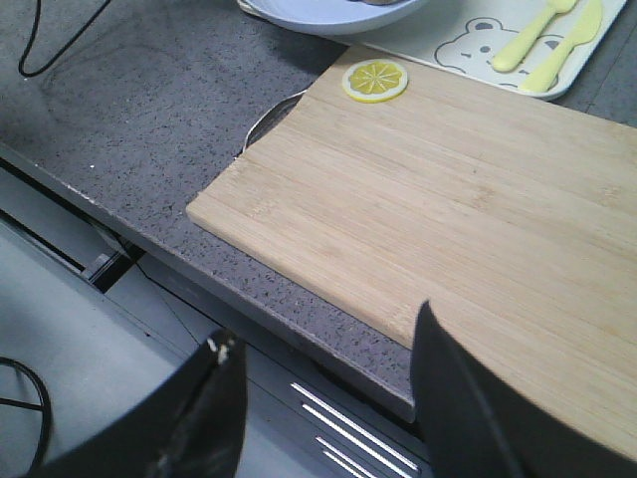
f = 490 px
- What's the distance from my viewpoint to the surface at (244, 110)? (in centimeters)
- Approximately 46.3 centimeters.
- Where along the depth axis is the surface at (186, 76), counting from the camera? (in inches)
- 19.9 inches or so.
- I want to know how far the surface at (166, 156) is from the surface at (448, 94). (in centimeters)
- Straight line: 25.1 centimeters.
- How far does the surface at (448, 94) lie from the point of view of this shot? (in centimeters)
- Depth: 42.0 centimeters.
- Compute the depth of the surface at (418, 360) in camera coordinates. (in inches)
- That's 3.9 inches.
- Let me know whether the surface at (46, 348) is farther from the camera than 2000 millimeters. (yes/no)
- no
